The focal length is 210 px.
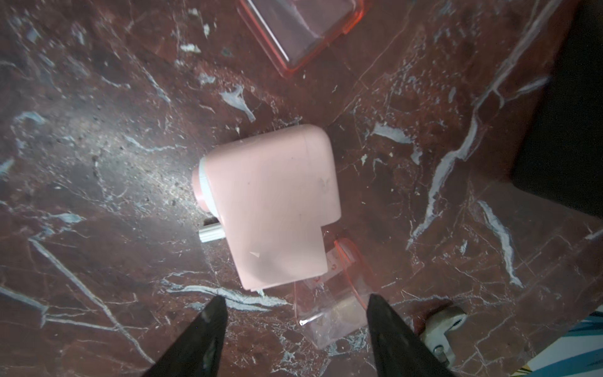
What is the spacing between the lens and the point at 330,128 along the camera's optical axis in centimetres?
15.3

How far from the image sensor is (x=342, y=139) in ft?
0.51

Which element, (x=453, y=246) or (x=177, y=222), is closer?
(x=177, y=222)

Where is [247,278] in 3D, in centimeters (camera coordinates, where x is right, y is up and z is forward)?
(-2.7, -4.8, 11.8)

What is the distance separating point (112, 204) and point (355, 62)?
19.3 cm

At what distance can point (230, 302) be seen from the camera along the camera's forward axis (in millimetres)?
189

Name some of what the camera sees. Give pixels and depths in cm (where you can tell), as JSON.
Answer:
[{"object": "clear tray", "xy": [333, 314]}, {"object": "pink pencil sharpener", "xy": [270, 205], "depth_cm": 10.6}]

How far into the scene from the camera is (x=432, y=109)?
0.518 feet

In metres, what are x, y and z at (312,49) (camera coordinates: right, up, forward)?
(0.011, 0.081, 0.136)

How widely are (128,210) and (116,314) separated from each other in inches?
3.70

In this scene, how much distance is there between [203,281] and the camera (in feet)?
0.59

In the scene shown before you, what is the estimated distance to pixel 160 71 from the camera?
13.0cm

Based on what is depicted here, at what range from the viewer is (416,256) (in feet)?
0.65

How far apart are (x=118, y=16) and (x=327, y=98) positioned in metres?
0.13

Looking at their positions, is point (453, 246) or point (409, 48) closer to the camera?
point (409, 48)

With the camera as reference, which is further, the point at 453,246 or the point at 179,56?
the point at 453,246

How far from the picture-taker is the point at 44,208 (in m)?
0.15

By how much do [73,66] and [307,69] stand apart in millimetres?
139
